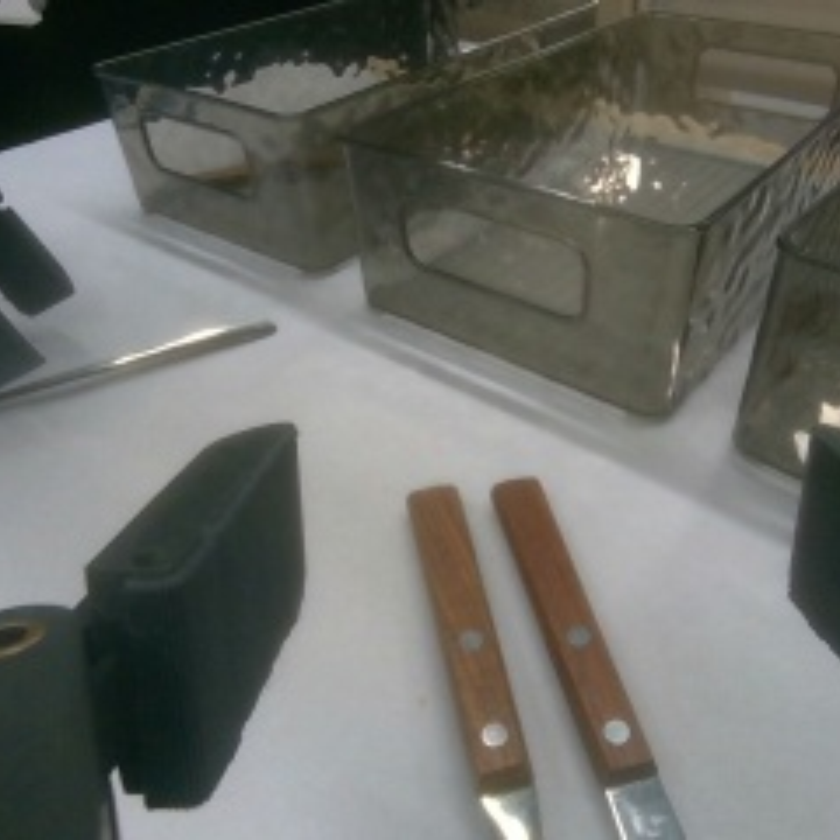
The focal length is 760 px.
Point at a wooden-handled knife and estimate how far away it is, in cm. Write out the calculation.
Pixel: (610, 729)
Endpoints: (556, 674), (608, 653)
Apparent span = sqrt((608 - 556)^2 + (674 - 653)^2) = 56 px
Physical span: about 1.4 cm
Distance from the camera = focal length * physical span / apparent span = 760 * 1.4 / 56 = 19.0 cm
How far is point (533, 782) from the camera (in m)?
0.168
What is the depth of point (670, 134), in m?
0.481
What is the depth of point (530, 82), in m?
0.391
